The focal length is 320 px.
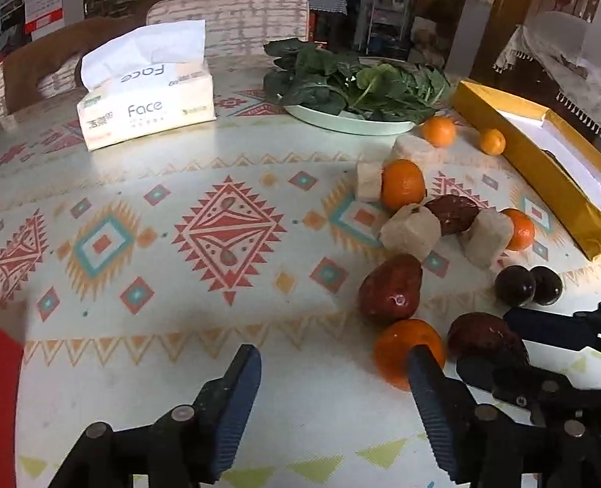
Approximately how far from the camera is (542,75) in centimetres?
102.8

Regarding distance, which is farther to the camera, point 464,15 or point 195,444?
point 464,15

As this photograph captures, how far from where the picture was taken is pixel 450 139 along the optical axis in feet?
0.919

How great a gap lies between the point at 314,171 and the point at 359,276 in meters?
0.104

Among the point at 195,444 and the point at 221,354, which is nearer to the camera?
the point at 195,444

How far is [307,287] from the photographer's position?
0.171 meters

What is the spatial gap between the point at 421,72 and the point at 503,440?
34.3 centimetres

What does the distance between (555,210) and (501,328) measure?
210mm

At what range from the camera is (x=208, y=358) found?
0.141 m

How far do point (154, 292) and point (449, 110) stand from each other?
0.422 m

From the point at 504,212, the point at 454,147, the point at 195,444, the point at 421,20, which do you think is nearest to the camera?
the point at 195,444

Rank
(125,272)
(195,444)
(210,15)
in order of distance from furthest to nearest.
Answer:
1. (210,15)
2. (125,272)
3. (195,444)

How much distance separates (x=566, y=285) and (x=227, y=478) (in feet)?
0.872

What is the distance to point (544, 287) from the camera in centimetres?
15.7

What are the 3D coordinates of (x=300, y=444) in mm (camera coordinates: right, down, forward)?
(-2, 86, 116)

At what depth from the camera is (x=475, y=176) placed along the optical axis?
0.872 feet

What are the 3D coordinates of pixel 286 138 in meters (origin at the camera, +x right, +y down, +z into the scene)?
(-0.014, -0.097, 0.278)

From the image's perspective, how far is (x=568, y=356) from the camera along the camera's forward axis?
14.1 cm

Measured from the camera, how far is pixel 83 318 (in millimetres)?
148

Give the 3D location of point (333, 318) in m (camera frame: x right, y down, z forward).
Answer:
(0.017, 0.038, 0.159)

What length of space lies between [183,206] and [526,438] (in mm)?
224

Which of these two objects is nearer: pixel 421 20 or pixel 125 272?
pixel 125 272

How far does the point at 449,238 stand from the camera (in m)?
0.205
